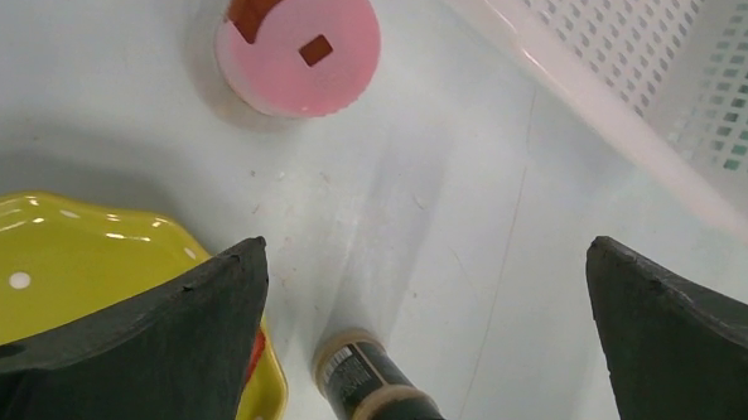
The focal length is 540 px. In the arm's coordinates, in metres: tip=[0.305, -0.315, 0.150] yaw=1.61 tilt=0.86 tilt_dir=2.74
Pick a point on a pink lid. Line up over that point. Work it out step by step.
Pink lid: pixel (299, 72)
Where the gripper would land: (303, 196)
Gap right in the image: about -0.025 m
Gap up in the image: about 0.051 m
Image right, in the arm's axes = (cos(yaw), sin(yaw)) = (cos(1.61), sin(1.61)) = (-0.039, 0.999)
Image up, in the arm's axes = (-sin(yaw), cos(yaw)) = (-0.999, -0.039)
Move = gap right * image right + gap up * image up = -0.025 * (-0.039, 0.999) + 0.051 * (-0.999, -0.039) = (-0.050, -0.027) m
Target = tip + move = (0.305, -0.315) + (-0.050, -0.027) = (0.255, -0.342) m
Length of the move = sqrt((-0.050)^2 + (-0.027)^2) = 0.057 m
Lined up already (within 0.02 m)? 0.057 >= 0.02, so no
